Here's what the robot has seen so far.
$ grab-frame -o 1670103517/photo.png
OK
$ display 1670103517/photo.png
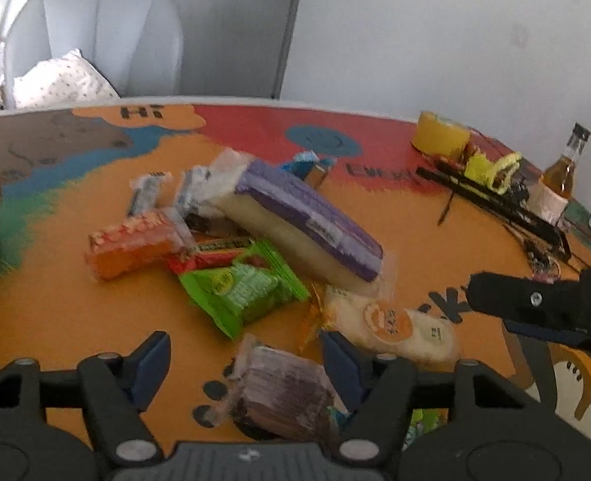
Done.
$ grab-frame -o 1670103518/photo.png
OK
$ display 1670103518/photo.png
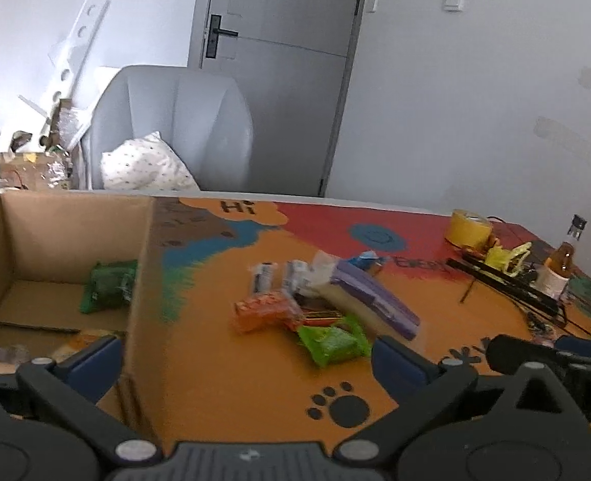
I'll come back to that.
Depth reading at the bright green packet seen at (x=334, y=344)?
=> 324 mm
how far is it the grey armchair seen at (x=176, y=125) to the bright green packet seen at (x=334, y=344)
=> 965 mm
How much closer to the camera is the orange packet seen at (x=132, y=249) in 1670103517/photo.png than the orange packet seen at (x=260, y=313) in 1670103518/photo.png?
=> 135 mm
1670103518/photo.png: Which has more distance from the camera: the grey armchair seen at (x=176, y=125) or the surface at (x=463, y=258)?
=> The grey armchair seen at (x=176, y=125)
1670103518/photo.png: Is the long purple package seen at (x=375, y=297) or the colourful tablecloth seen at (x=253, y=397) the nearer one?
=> The colourful tablecloth
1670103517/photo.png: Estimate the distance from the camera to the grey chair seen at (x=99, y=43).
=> 819 mm
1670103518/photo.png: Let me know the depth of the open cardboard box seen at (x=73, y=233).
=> 310 mm
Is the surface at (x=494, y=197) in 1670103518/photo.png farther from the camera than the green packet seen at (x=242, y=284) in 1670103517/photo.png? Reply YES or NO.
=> YES
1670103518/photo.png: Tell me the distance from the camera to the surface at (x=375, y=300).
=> 357 mm
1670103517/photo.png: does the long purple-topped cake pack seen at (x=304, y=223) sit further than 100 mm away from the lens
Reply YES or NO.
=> YES
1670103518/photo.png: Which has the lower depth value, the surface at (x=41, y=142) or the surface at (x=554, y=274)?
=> The surface at (x=554, y=274)
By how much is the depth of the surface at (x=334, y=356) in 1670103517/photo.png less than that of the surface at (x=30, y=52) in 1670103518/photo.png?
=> 1332 mm
